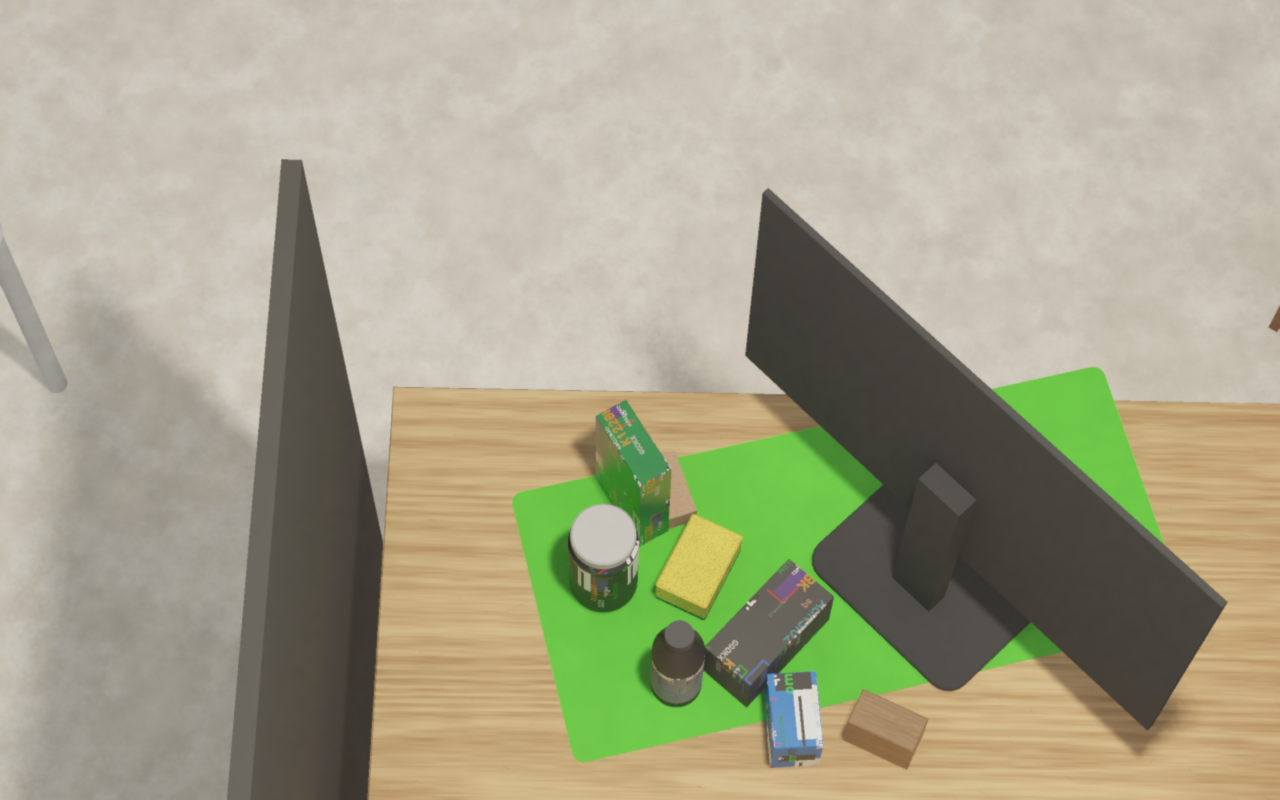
the camera and the jar at <603, 558> more than 2 metres apart?
Answer: yes
Looking at this photo, what's the depth of the monitor at <962, 494>, in metres?
Answer: 2.58 metres
Please tell me the depth of the box at <633, 471> as seen from the camera. Use metres.
Answer: 2.70 metres
The point at <1091, 69> and the point at <783, 579>: which is further from the camera?
Answer: the point at <1091, 69>
Is the separation between the block at <885, 729> and the camera under 2 metres?
Answer: no
